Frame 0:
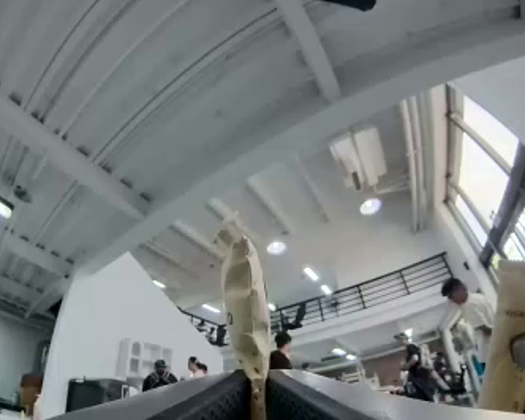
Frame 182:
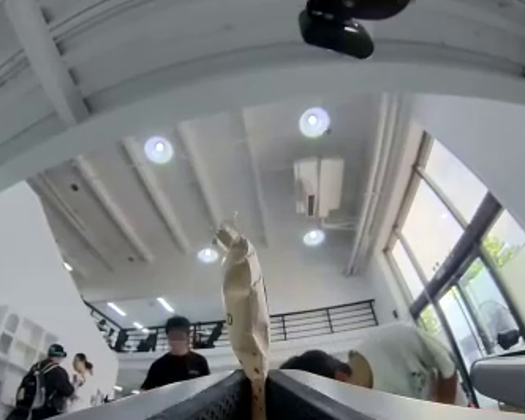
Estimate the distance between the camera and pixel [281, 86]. 132 centimetres.
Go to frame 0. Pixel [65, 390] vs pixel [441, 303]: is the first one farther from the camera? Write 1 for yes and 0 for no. 0
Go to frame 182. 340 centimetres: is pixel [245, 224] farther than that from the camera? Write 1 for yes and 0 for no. 1
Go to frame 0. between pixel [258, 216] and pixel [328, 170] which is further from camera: Pixel [258, 216].
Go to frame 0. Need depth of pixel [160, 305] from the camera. 432 centimetres.
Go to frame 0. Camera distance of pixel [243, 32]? 131 centimetres.
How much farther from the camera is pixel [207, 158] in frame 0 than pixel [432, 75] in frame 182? 63 centimetres.
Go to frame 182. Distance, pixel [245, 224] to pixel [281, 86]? 556 centimetres.
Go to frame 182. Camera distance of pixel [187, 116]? 138 centimetres.
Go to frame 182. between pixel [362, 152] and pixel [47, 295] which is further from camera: Pixel [362, 152].
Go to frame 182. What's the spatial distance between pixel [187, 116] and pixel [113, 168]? 489 centimetres.
